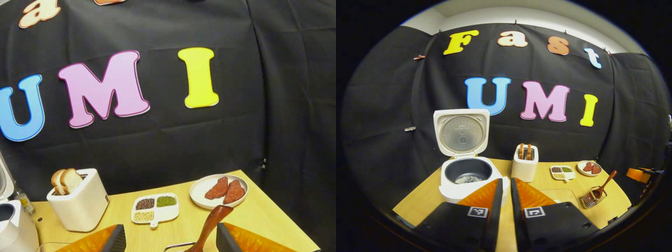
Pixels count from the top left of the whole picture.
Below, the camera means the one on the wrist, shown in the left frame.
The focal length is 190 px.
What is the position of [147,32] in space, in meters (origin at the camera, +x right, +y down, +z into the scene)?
(-0.094, -0.482, 0.745)

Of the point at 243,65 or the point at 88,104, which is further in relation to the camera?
the point at 243,65

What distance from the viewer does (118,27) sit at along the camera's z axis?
713 millimetres

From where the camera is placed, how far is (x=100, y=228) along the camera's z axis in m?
0.482

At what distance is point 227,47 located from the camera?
2.707 ft

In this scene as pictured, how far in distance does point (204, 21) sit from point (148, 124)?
2.129 feet

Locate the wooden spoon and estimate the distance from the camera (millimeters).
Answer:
(203,238), 242 millimeters

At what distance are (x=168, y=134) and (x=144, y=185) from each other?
29.1cm

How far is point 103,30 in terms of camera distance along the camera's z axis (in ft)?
2.287

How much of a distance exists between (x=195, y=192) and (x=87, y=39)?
83.4cm

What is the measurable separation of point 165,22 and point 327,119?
861 mm

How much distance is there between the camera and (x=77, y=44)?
677mm

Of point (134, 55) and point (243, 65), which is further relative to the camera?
point (243, 65)

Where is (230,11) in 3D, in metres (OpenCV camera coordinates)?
(0.332, -0.728, 0.805)

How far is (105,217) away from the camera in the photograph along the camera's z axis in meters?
0.541

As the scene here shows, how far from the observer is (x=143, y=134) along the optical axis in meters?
0.794

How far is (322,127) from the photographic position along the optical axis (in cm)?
59.8
